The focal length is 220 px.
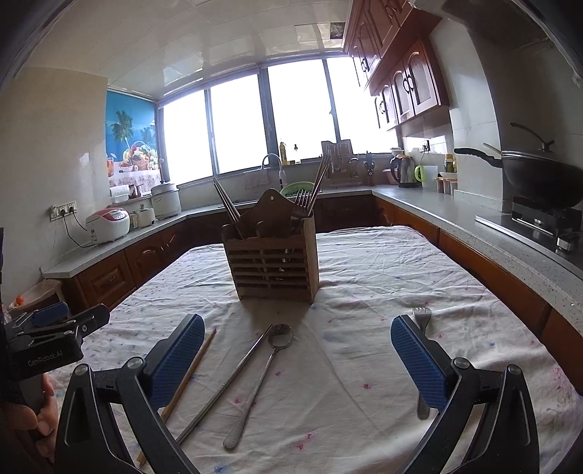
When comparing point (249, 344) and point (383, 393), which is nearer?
point (383, 393)

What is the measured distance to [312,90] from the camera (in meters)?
1.888

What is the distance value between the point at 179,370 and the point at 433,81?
1.265m

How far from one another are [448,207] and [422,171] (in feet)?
2.147

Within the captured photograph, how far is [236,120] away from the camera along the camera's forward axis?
81.12 inches

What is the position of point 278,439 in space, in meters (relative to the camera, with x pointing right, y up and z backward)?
(-0.016, -0.167, -0.146)

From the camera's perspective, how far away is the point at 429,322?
25.7cm

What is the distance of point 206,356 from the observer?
260mm

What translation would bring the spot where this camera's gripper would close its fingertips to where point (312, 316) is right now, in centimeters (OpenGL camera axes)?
(2.3, -6.3, -19.8)

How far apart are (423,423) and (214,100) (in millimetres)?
2806

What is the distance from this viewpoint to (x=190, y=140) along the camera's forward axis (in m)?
2.145

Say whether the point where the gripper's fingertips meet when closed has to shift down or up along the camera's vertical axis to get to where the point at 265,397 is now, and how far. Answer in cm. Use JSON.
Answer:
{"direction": "down", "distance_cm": 11.6}

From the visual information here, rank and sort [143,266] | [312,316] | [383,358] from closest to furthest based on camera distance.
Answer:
1. [383,358]
2. [312,316]
3. [143,266]

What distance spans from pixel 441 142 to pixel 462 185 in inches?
26.14

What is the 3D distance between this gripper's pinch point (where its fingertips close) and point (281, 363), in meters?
0.151

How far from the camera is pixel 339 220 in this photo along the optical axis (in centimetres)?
153.2

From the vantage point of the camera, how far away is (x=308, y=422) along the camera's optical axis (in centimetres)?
16.1

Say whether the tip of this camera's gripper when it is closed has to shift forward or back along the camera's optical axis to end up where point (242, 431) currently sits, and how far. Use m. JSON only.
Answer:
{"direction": "forward", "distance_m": 0.026}

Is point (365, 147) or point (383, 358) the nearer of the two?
point (383, 358)

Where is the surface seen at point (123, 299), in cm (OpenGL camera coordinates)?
(-95.1, -26.8, -94.6)

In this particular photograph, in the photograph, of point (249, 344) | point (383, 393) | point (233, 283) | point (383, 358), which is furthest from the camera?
point (233, 283)

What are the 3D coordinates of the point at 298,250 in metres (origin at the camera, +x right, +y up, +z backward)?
(0.003, 0.000, -0.342)

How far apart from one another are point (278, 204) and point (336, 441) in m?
0.356

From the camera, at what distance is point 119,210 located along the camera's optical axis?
113.0 centimetres

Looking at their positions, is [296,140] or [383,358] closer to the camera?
[383,358]

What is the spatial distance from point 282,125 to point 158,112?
62.46 inches

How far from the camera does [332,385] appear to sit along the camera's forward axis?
201 mm
